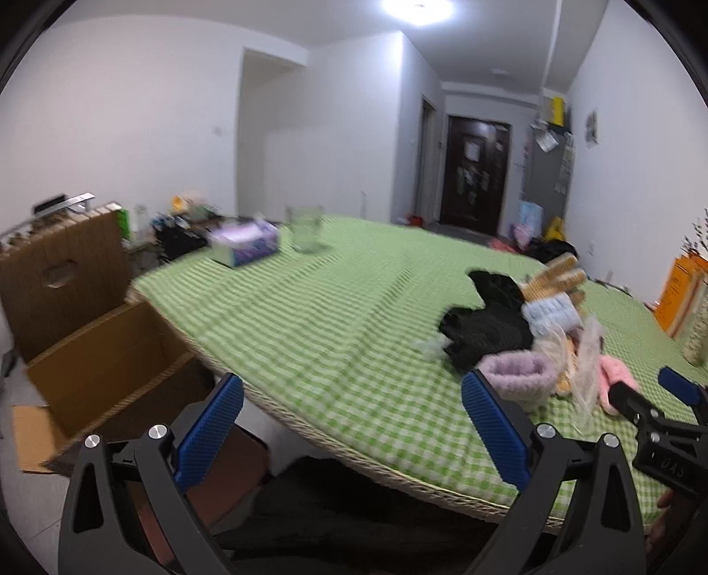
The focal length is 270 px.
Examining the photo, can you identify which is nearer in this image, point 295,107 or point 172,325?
point 172,325

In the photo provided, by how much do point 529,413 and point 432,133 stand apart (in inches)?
174.53

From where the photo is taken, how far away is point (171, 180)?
1907 millimetres

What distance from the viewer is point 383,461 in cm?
19.1

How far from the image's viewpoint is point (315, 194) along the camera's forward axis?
3.301 metres

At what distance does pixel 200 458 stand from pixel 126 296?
63.6cm

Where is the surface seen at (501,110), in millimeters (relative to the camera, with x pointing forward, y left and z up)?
(3296, -2576, 3228)

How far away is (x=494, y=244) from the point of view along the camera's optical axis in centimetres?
249.0

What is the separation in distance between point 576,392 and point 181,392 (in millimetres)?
489

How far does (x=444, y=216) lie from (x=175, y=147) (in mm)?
4372

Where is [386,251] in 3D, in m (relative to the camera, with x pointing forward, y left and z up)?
(0.653, -0.087, 0.114)

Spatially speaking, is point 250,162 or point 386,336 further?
point 250,162

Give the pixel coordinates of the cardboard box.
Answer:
(102, 354)

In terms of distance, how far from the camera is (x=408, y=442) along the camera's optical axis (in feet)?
0.667

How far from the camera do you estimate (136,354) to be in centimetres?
38.0

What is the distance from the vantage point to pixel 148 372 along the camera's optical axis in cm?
41.1

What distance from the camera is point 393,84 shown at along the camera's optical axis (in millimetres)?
2266

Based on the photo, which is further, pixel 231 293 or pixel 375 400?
pixel 231 293
